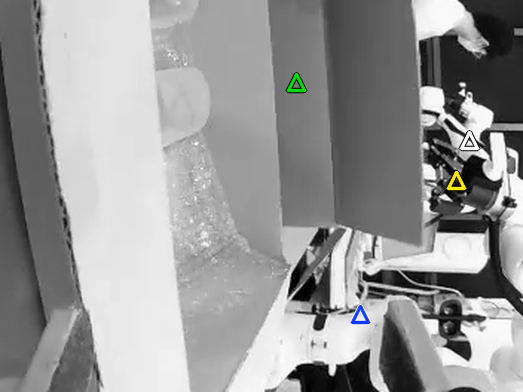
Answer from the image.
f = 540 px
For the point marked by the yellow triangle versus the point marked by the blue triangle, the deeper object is the point marked by the blue triangle.
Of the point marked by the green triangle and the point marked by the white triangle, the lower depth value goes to the point marked by the green triangle.
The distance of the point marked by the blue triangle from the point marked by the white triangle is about 136.1 cm.
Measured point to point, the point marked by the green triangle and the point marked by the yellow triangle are 54.5 cm apart.
